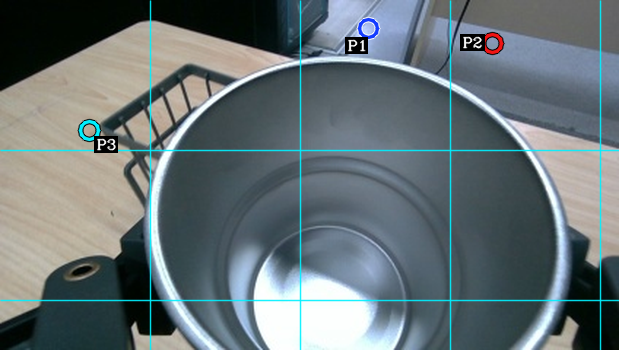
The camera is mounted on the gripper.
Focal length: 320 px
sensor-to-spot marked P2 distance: 2.0 meters
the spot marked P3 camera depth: 0.4 meters
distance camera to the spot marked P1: 2.1 meters
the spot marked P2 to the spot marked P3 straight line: 2.4 meters
